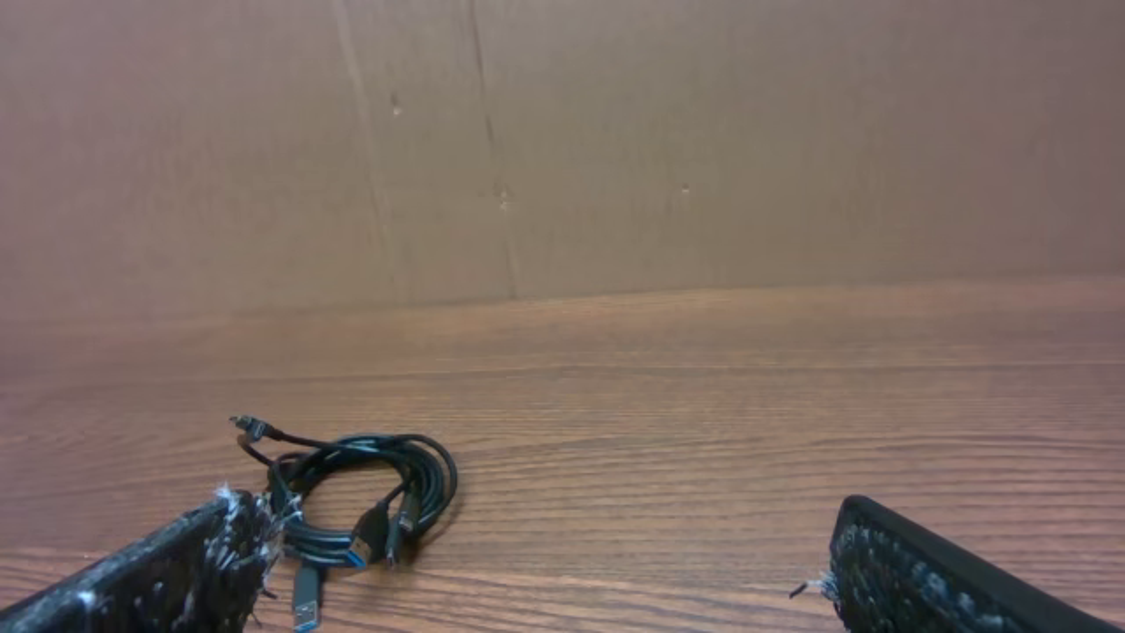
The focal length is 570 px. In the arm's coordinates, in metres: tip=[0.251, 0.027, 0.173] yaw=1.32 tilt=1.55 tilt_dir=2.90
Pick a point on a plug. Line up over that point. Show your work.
Plug: at (370, 535)
Spot straight below the gripper: below the picture
Gap right in the picture: about -0.129 m
Gap up in the picture: about 0.163 m
Picture right, in the arm's axes = (cos(yaw), sin(yaw)) = (cos(1.32), sin(1.32)) = (0.248, 0.969)
Picture up, in the arm's axes = (-sin(yaw), cos(yaw)) = (-0.969, 0.248)
Move = gap right * picture right + gap up * picture up = -0.129 * (0.248, 0.969) + 0.163 * (-0.969, 0.248) = (-0.190, -0.085) m
New position = tip + move = (0.251, 0.027) + (-0.190, -0.085) = (0.061, -0.058) m
Distance to move = sqrt((-0.190)^2 + (-0.085)^2) = 0.208 m
Lined up already (within 0.02 m)? 0.208 >= 0.02, so no
